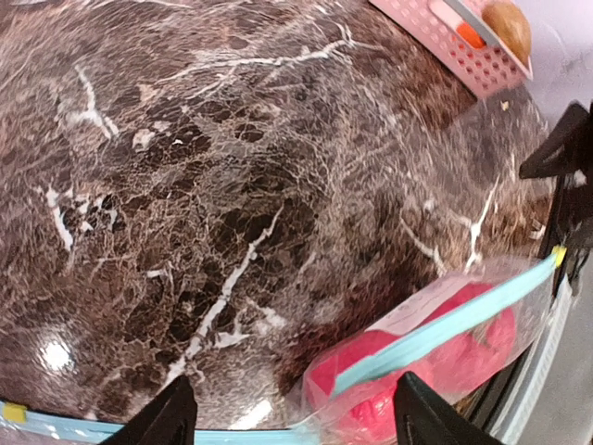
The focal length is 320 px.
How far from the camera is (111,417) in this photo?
134 millimetres

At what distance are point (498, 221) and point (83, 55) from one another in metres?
0.409

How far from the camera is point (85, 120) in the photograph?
0.166 meters

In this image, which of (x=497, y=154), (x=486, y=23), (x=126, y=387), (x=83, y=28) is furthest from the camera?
(x=497, y=154)

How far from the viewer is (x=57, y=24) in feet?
0.551

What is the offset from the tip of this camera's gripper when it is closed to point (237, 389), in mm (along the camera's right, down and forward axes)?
(-32, 41, 71)

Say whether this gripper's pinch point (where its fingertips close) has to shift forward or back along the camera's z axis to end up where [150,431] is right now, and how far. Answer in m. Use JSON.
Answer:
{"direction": "back", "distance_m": 0.031}

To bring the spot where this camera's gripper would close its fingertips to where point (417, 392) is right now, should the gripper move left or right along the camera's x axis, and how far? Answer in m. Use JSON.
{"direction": "right", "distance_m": 0.034}

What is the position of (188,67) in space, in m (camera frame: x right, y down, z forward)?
(-0.071, -0.111, 0.200)

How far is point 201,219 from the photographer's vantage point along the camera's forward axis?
0.181m

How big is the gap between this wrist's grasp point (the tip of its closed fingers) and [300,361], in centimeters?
9.4

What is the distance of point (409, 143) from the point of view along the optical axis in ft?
0.854

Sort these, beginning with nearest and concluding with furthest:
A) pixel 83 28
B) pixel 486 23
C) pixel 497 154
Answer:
pixel 83 28, pixel 486 23, pixel 497 154

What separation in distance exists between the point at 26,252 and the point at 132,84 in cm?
12.6

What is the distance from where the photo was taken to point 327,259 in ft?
0.670

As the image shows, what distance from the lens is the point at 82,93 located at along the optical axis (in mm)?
168

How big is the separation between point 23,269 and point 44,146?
0.075 metres

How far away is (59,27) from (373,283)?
30.9 centimetres

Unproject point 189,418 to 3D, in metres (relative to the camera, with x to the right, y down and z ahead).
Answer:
(-0.032, 0.063, 0.087)

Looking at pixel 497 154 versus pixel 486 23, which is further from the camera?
pixel 497 154

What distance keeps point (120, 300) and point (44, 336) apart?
0.169 ft

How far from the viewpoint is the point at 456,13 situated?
0.255m

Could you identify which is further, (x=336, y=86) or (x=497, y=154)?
(x=497, y=154)

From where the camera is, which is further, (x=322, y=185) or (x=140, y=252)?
(x=322, y=185)

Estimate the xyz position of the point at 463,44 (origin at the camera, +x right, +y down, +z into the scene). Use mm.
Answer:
(200, -204, 285)

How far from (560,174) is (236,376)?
0.964 feet

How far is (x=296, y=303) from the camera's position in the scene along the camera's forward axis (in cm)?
18.9
